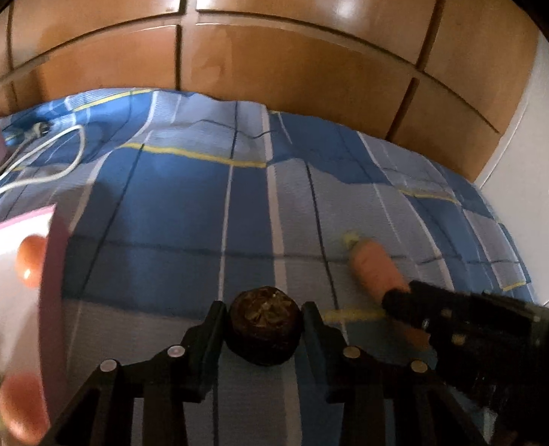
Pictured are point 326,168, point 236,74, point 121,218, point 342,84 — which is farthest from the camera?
point 342,84

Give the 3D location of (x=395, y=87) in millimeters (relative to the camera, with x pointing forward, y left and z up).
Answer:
(322, -216, 248)

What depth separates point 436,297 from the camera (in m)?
0.106

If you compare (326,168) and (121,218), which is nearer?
(121,218)

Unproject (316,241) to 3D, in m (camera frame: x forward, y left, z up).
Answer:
(0.178, -0.032, -0.014)

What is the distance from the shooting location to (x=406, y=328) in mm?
129

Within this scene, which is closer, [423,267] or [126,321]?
[126,321]

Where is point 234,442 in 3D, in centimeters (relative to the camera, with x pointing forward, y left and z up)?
(7.5, 1.8, -10.8)

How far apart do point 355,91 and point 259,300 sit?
14.73 inches

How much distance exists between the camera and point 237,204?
19.4 cm

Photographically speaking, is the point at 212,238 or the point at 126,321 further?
the point at 212,238

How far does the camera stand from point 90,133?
0.232 m

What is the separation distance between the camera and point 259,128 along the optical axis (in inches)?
10.15

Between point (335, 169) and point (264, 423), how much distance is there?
0.247 metres

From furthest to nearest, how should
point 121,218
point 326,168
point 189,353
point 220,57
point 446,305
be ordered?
1. point 220,57
2. point 326,168
3. point 121,218
4. point 446,305
5. point 189,353

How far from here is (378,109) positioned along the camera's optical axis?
35.6cm

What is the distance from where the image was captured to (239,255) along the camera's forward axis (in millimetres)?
159

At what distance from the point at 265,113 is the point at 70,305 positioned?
11.50 inches

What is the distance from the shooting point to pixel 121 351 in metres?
0.093

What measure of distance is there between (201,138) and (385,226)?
0.677 ft

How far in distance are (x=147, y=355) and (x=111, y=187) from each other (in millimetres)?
147

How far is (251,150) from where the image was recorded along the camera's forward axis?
0.785 feet

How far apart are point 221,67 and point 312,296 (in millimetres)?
332
